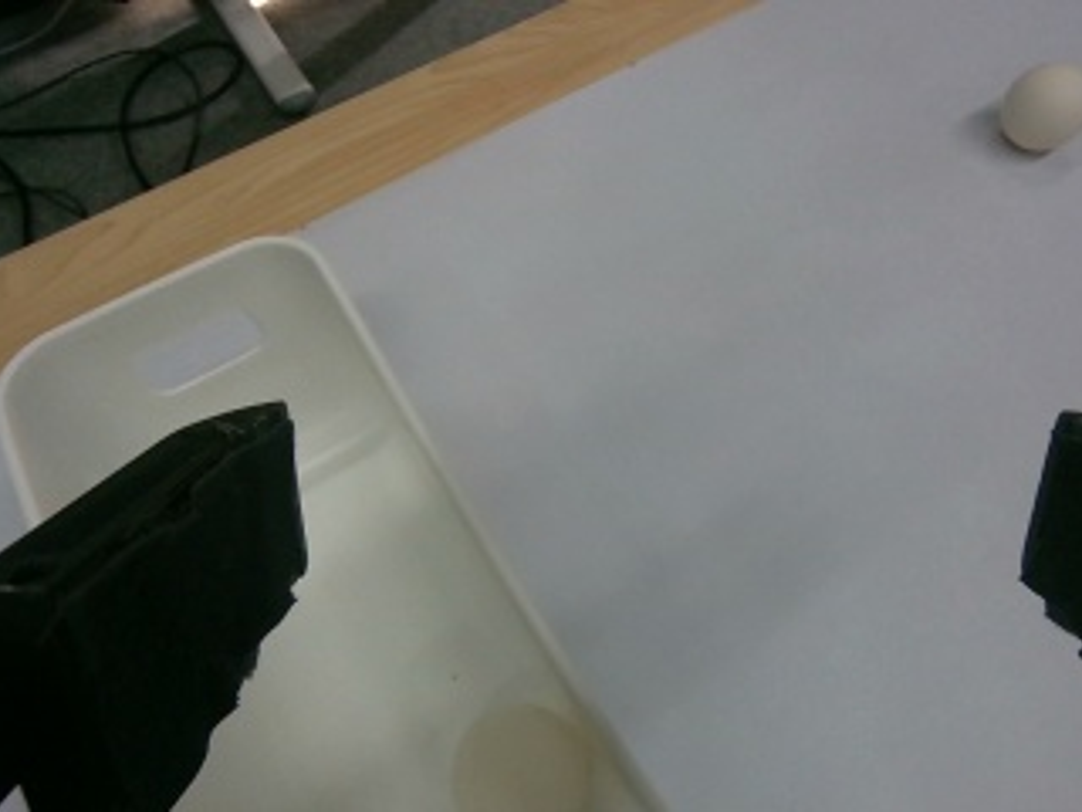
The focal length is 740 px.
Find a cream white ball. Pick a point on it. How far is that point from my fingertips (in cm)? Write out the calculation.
Where the fingertips would meet: pixel (657, 455), depth ≈ 11.4 cm
Cream white ball: pixel (1049, 99), depth ≈ 34.0 cm
Ahead = object depth - fingertip depth = 34.0 - 11.4 = 22.6 cm
Right of the fingertips ≈ 20.2 cm
Down from the fingertips ≈ -15.1 cm
Total distance = √(ahead² + right² + down²) = √(22.6² + 20.2² + (-15.1)²) = 33.9 cm
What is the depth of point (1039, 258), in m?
0.337
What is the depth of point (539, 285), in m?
0.337
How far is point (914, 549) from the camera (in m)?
0.273
